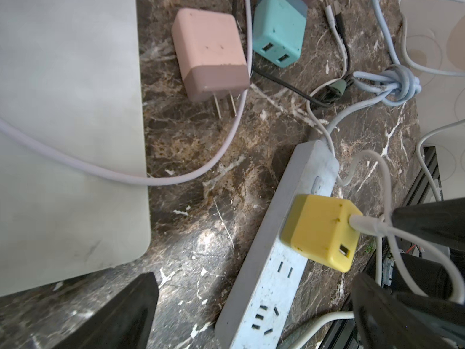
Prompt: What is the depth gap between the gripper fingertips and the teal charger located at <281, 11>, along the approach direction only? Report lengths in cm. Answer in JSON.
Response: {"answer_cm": 13.0}

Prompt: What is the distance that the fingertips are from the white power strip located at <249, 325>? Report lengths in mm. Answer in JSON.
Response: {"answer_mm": 68}

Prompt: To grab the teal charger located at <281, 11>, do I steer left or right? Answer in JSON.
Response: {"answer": "right"}

